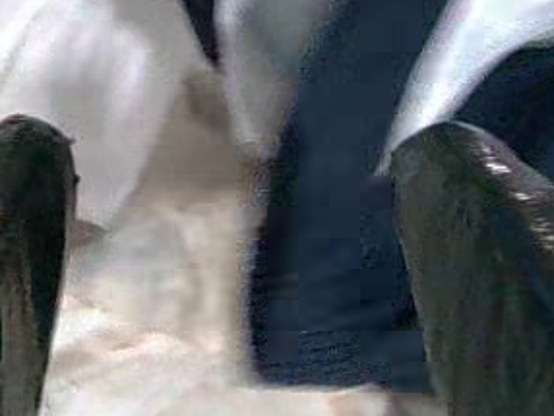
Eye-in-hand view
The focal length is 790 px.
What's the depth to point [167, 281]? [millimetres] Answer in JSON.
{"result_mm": 882}
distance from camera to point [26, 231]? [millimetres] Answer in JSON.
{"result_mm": 73}
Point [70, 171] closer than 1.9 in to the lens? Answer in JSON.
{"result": false}
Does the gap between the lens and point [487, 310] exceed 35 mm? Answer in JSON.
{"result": true}
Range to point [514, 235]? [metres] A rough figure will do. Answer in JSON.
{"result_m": 0.07}
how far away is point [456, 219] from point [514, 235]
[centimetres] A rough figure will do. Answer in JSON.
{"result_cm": 1}
